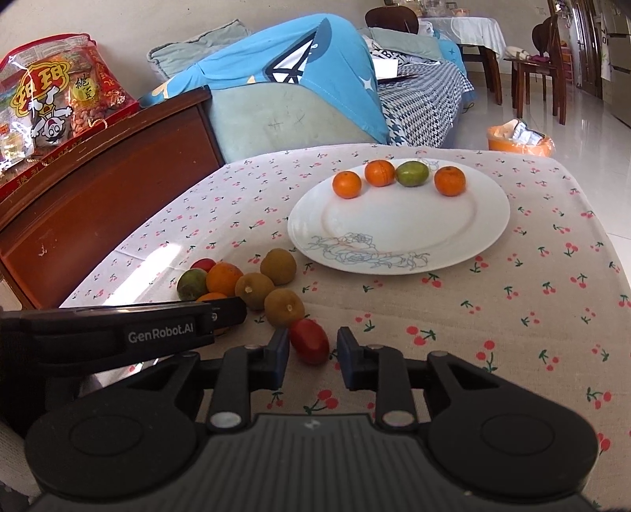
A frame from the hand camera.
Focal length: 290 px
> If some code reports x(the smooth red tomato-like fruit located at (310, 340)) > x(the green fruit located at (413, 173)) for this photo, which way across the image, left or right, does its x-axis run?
Left
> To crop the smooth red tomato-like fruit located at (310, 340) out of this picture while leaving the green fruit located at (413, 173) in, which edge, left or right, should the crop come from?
Left
